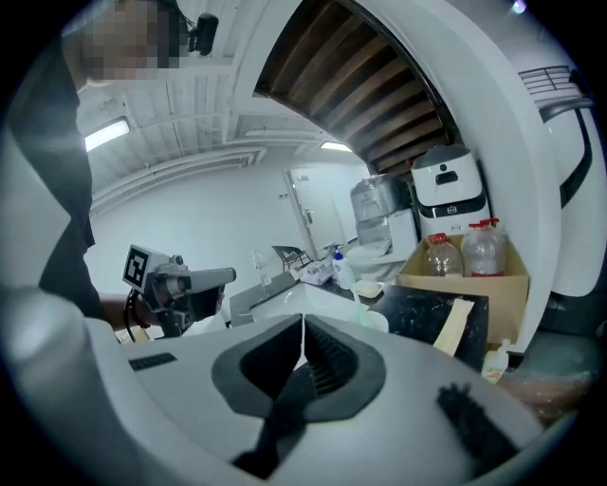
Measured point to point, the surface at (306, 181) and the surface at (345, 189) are 1.23 m apart.
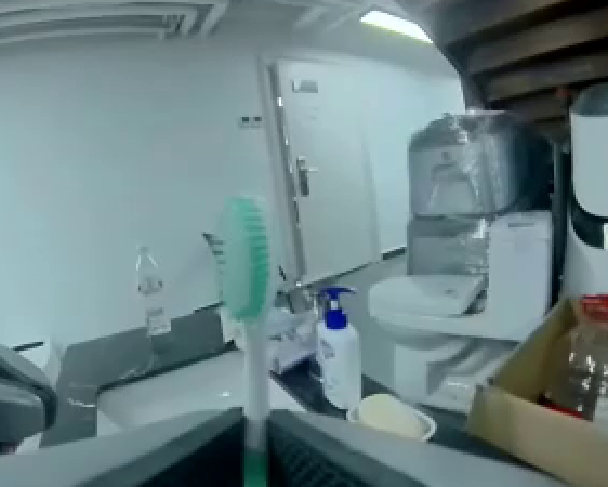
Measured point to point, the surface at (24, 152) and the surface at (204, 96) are 1.39 m apart.
